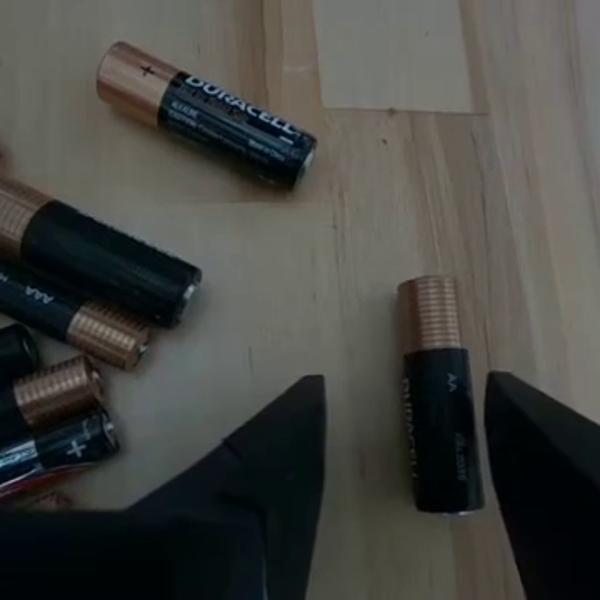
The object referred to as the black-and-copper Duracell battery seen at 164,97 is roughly 1.9 inches long.
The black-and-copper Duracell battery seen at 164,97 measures 0.5 inches across.
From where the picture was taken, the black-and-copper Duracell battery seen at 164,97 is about 4.6 inches away.
